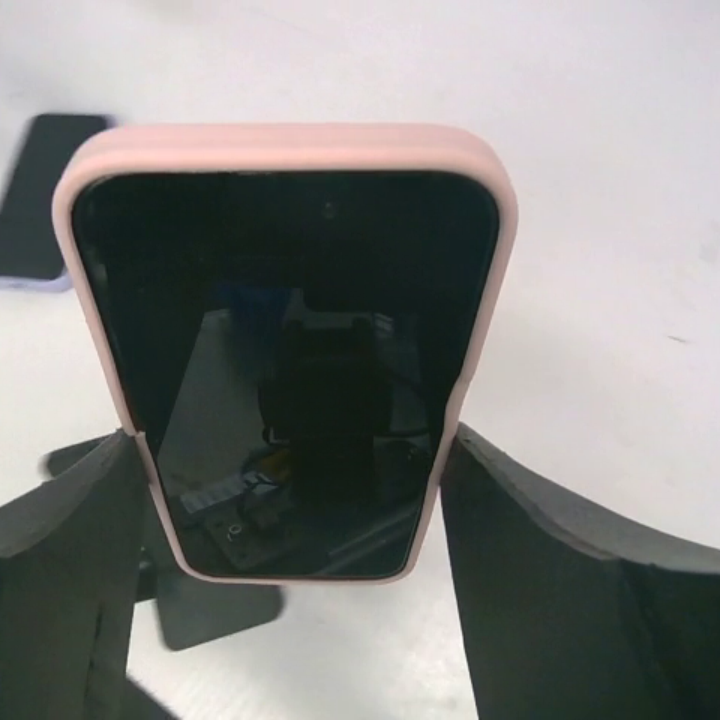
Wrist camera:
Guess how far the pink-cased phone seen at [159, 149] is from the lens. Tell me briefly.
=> 8.7 centimetres from the camera.
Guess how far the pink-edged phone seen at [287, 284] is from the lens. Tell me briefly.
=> 10.4 centimetres from the camera.
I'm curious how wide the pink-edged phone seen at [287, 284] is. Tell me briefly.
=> I'd say 7.3 centimetres.
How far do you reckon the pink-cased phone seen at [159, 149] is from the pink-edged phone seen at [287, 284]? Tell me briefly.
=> roughly 3.1 centimetres
